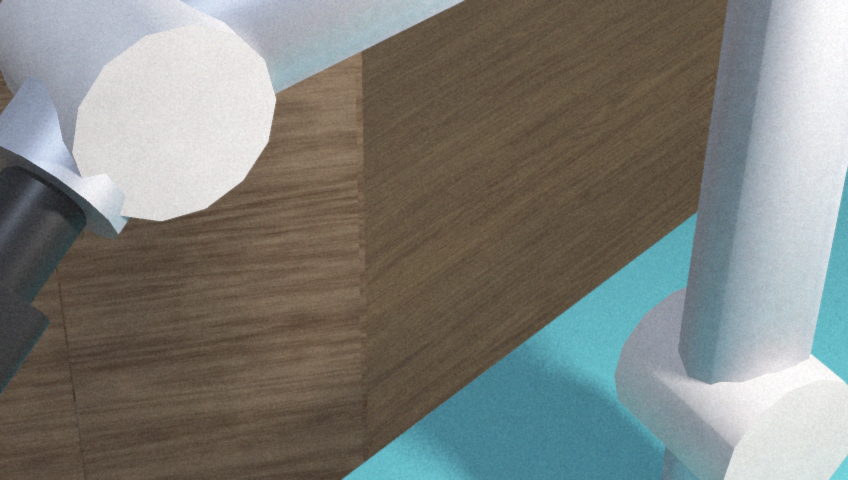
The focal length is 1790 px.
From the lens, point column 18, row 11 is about thirty-four inches away.
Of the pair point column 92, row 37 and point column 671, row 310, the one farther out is point column 671, row 310.
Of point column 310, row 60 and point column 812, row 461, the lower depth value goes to point column 310, row 60.
